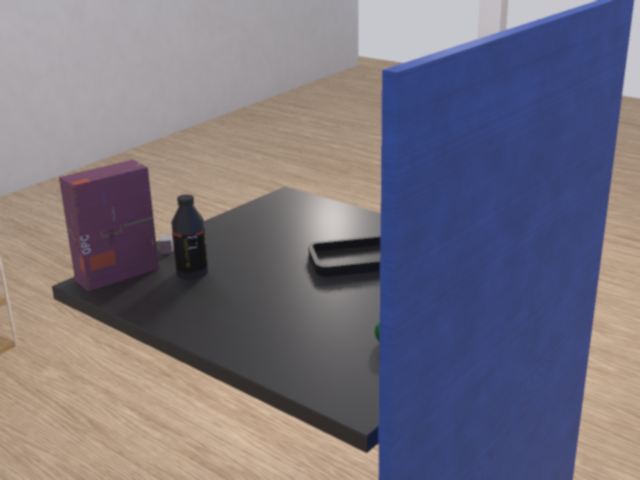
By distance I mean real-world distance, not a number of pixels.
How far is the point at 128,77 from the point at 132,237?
11.073 feet

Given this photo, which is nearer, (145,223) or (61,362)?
(145,223)

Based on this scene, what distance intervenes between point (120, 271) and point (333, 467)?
39.33 inches

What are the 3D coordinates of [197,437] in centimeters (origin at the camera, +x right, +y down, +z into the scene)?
(-34.9, 56.2, 240.9)

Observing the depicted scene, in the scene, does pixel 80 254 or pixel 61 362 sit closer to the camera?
pixel 80 254

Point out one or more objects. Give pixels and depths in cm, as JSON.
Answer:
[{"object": "bottle", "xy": [189, 240], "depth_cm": 152.4}]

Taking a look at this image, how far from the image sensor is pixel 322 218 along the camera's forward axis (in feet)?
5.932

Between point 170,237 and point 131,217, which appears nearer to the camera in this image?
point 131,217

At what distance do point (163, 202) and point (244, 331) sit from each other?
2785 mm

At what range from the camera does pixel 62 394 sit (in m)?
2.618

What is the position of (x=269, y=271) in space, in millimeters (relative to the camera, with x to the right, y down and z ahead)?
(-94, 59, 1581)

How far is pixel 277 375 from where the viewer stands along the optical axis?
126.2 cm

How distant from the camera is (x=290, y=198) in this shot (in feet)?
6.294

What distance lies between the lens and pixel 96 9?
4428 millimetres

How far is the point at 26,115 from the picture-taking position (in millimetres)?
4210

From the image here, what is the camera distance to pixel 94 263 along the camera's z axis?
1.512m

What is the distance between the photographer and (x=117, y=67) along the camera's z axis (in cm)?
463.2

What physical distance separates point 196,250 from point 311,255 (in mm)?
217
